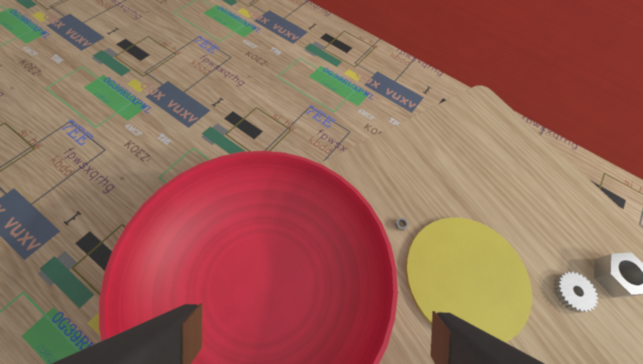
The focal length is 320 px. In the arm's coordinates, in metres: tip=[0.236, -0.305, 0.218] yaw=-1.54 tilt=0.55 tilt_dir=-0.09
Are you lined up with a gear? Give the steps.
Gear: pixel (582, 289)
Going straight down, the gripper lands at: (304, 342)
Gap right in the image ≈ 0.223 m
Gap up in the image ≈ 0.046 m
Image right, in the arm's axes = (cos(yaw), sin(yaw)) = (cos(-1.54), sin(-1.54)) = (0.031, -1.000)
Image up, in the arm's axes = (-sin(yaw), cos(yaw)) = (1.000, 0.031)
Move = gap right × image right + gap up × image up = 0.223 × (0.031, -1.000) + 0.046 × (1.000, 0.031) = (0.053, -0.222) m
Target = tip + move = (0.236, -0.305) + (0.053, -0.222) = (0.289, -0.527) m
Distance to move = √(0.053² + (-0.222)²) = 0.228 m
Lined up (within 0.02 m)? 0.228 ≥ 0.02, so no
